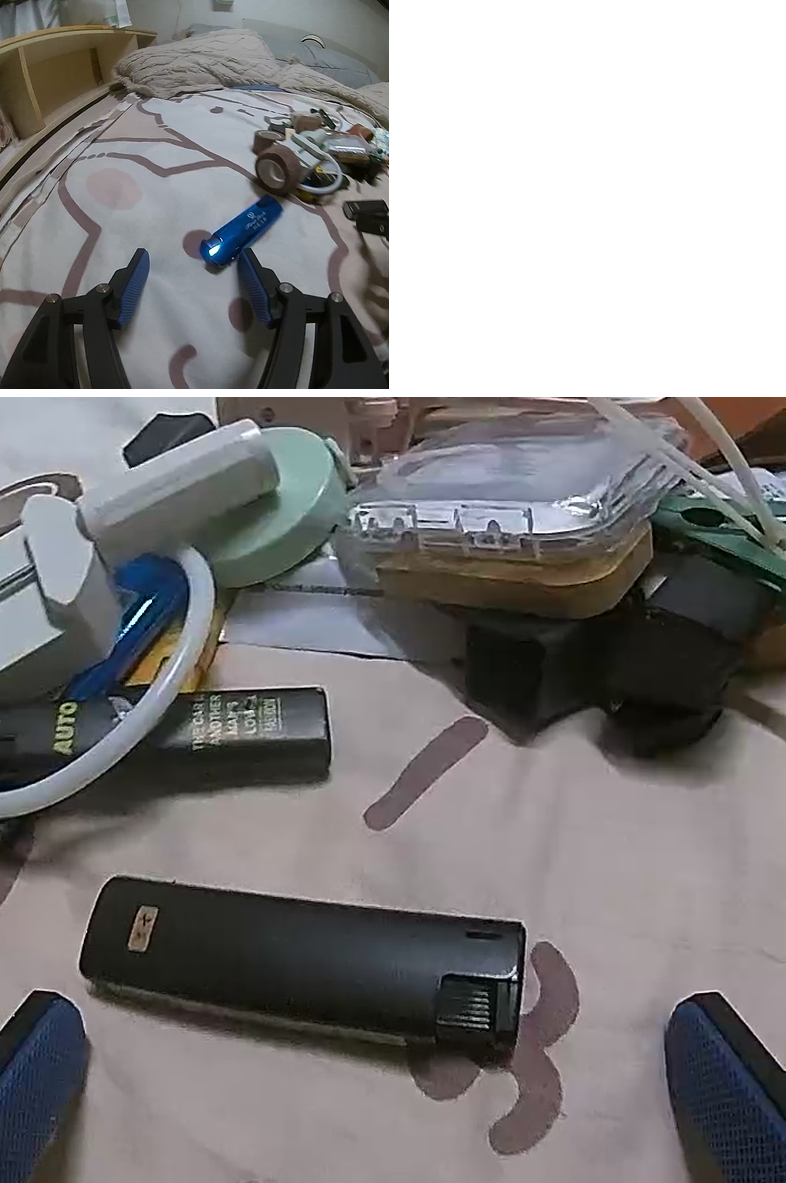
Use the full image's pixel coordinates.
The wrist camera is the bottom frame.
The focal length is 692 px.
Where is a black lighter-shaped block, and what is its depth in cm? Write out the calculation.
Pixel: (305, 981)
Edge pixels: (293, 1028), (310, 900)
Size in the image = sqrt((310 - 293)^2 + (1028 - 900)^2) = 129 px
Actual size: about 2.2 cm
Depth = focal length * actual size / size in the image = 692 * 2.2 / 129 = 11.8 cm
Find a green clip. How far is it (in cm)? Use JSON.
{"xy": [743, 545], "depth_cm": 12.4}
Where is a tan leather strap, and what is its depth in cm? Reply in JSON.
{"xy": [764, 401], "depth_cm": 13.8}
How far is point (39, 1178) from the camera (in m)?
0.099
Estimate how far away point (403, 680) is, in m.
0.155
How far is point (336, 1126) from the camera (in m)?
0.103
